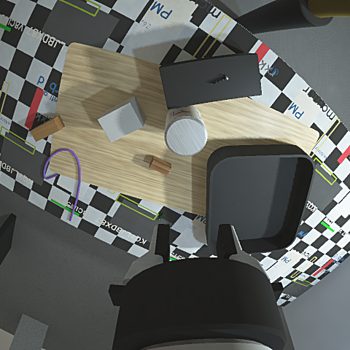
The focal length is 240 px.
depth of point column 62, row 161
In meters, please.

Estimated at 0.547 meters.

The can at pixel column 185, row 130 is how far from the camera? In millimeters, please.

399 millimeters.

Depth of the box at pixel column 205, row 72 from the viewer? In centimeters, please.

38.1 centimeters, roughly.

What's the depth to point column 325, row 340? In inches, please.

Roughly 24.8 inches.

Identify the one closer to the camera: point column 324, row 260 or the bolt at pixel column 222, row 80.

The bolt at pixel column 222, row 80 is closer to the camera.

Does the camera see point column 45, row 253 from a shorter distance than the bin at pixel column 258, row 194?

no

